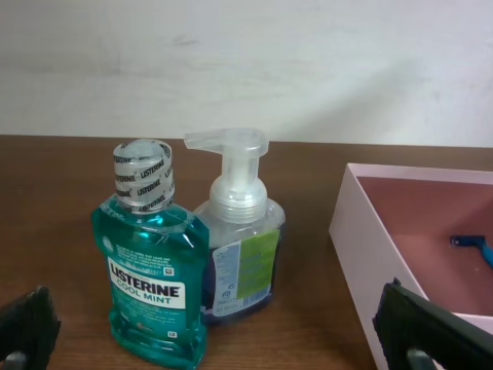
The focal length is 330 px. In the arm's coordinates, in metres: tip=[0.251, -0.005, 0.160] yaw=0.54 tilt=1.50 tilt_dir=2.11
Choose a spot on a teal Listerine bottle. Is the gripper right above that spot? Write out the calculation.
Teal Listerine bottle: pixel (149, 283)
Going straight down, the gripper lands: below the image
Gap right in the image ≈ -0.039 m
Gap up in the image ≈ 0.079 m
Image right, in the arm's axes = (cos(yaw), sin(yaw)) = (cos(0.54), sin(0.54)) = (0.858, 0.514)
Image up, in the arm's axes = (-sin(yaw), cos(yaw)) = (-0.514, 0.858)
Move = gap right × image right + gap up × image up = -0.039 × (0.858, 0.514) + 0.079 × (-0.514, 0.858) = (-0.074, 0.048) m
New position = tip + move = (0.251, -0.005) + (-0.074, 0.048) = (0.177, 0.043) m
Length of the move = √((-0.074)² + 0.048²) = 0.088 m
Lined up (within 0.02 m)? 0.088 ≥ 0.02, so no
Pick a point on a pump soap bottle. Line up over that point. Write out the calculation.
Pump soap bottle: pixel (241, 248)
Going straight down, the gripper lands: below the image
Gap right in the image ≈ 0.021 m
Gap up in the image ≈ 0.118 m
Image right, in the arm's axes = (cos(yaw), sin(yaw)) = (cos(0.54), sin(0.54)) = (0.858, 0.514)
Image up, in the arm's axes = (-sin(yaw), cos(yaw)) = (-0.514, 0.858)
Move = gap right × image right + gap up × image up = 0.021 × (0.858, 0.514) + 0.118 × (-0.514, 0.858) = (-0.043, 0.112) m
New position = tip + move = (0.251, -0.005) + (-0.043, 0.112) = (0.208, 0.107) m
Length of the move = √((-0.043)² + 0.112²) = 0.120 m
Lined up already (within 0.02 m)? 0.120 ≥ 0.02, so no
